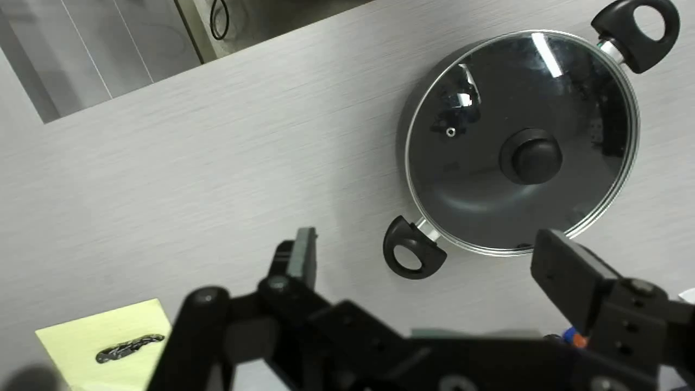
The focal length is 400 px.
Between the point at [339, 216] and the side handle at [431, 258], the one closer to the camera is the side handle at [431, 258].
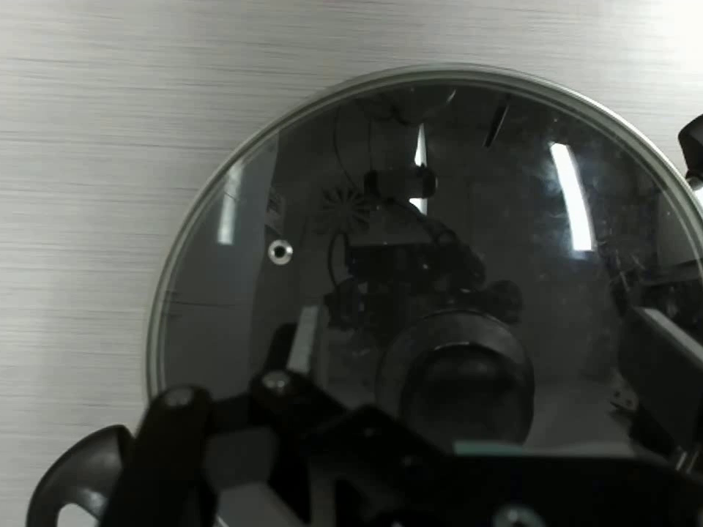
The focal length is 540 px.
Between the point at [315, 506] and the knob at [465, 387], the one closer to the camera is the point at [315, 506].
